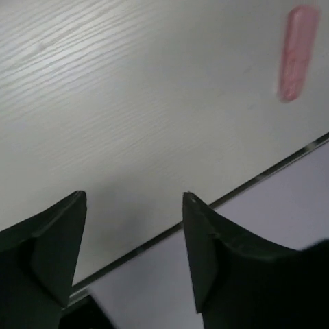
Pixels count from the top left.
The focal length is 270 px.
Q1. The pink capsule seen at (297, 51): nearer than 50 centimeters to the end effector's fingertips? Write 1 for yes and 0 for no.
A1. 1

